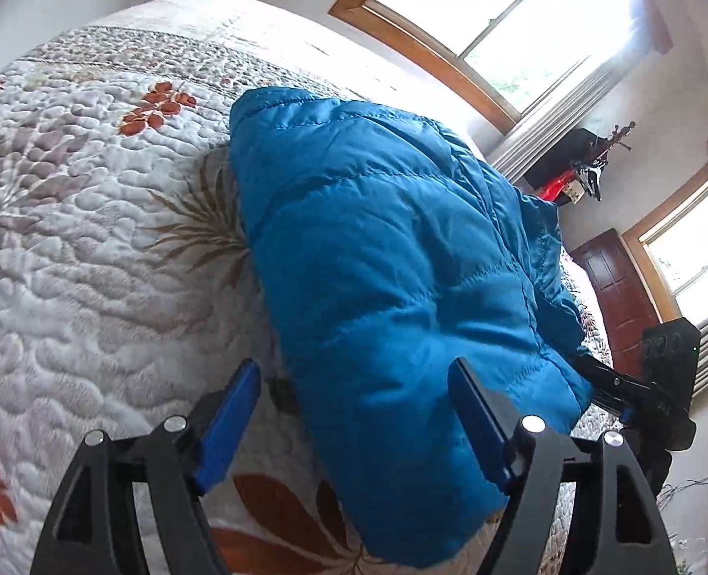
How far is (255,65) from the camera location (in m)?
0.331

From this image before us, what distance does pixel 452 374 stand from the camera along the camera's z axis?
110mm

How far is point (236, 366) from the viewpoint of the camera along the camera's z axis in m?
0.149

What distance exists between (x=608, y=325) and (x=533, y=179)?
1302 mm

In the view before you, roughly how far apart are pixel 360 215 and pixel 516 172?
2300 millimetres

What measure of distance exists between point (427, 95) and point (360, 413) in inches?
40.47

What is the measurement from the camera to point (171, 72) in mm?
233

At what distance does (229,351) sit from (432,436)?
0.109 metres

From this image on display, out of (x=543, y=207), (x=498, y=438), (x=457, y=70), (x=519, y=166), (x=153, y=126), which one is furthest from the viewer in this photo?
(x=519, y=166)

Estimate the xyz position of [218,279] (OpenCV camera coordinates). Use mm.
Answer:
(-80, -5, 168)

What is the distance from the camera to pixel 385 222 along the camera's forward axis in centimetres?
14.2

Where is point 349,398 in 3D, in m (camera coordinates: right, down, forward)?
(-0.002, 0.043, 0.113)

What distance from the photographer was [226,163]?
216mm

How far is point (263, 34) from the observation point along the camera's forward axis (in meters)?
0.438

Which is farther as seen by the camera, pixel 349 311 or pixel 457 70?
pixel 457 70

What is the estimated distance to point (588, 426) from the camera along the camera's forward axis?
1.159 feet

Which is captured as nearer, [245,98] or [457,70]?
[245,98]
